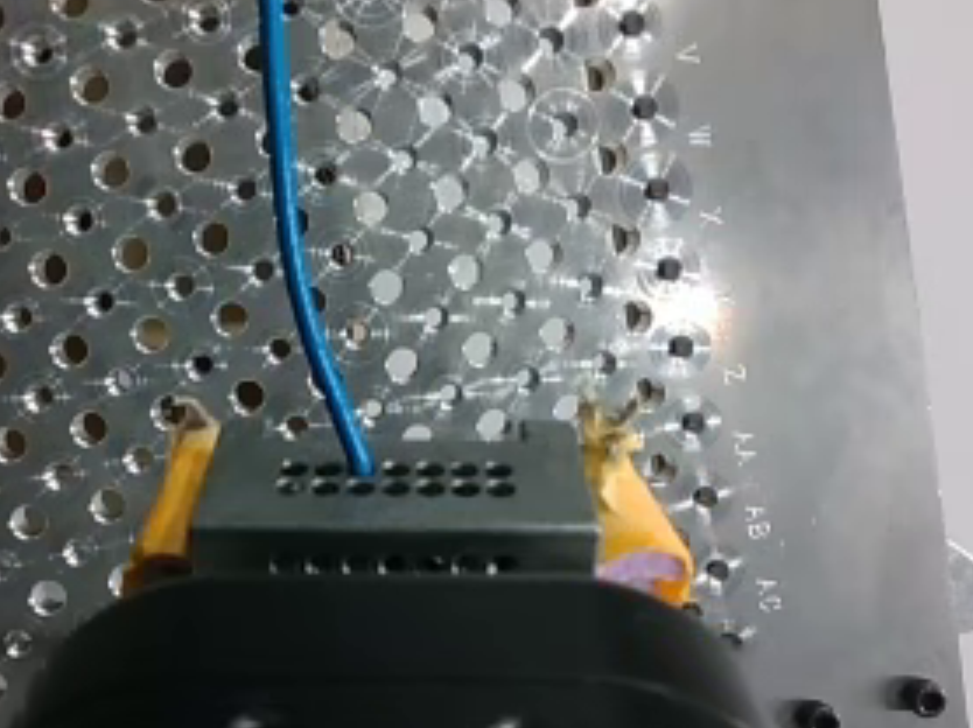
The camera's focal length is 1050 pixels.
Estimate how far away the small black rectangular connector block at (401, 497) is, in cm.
11.1
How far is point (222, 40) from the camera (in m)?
0.265
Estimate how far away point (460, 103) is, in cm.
27.1
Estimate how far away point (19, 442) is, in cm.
27.8
